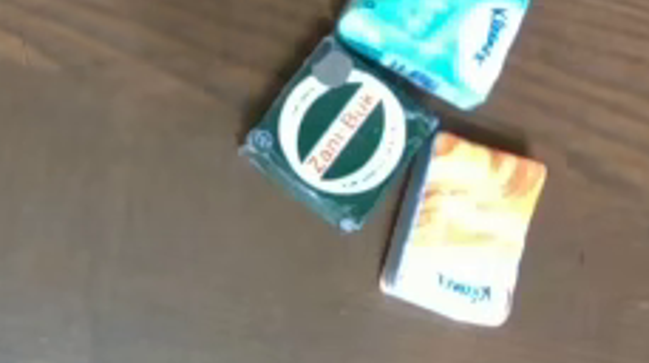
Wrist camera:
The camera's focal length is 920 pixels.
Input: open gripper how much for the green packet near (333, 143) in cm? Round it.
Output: Something like 6 centimetres.
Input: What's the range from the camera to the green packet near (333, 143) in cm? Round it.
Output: 40 centimetres.
